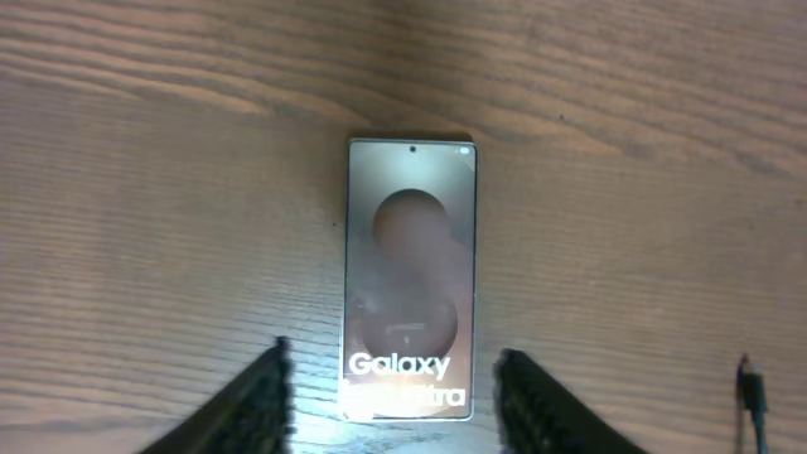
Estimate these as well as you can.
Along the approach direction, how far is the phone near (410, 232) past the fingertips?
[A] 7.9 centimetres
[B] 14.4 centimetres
[B]
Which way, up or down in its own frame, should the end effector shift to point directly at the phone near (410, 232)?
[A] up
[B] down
[B]
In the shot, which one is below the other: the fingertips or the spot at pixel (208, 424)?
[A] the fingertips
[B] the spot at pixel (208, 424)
[B]
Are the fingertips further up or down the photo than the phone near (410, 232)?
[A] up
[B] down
[B]
